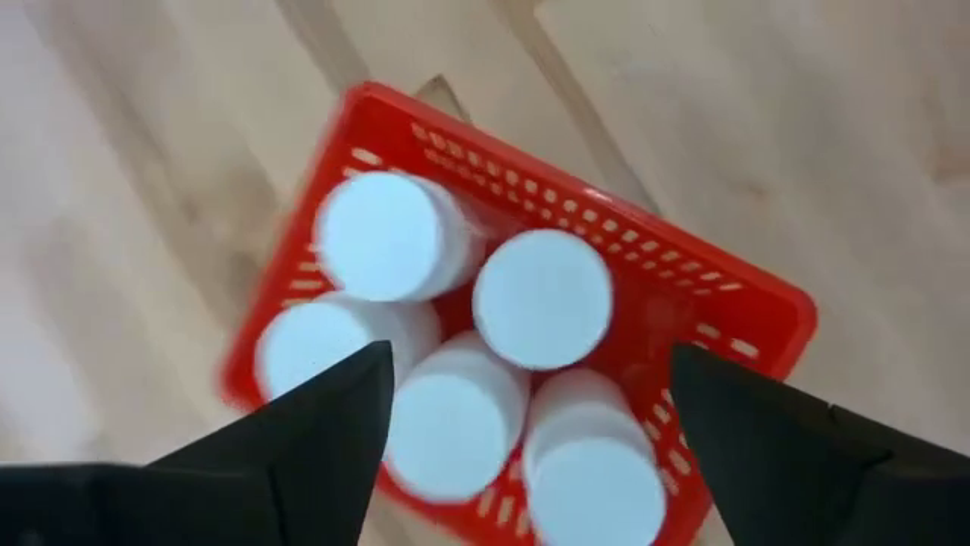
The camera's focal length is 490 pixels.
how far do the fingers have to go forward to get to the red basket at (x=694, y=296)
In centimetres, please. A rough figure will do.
It's 7 centimetres.

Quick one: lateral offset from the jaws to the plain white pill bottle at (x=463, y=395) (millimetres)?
I'd say 17 millimetres to the left.

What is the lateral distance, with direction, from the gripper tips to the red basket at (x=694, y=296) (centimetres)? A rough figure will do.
7 centimetres to the right.

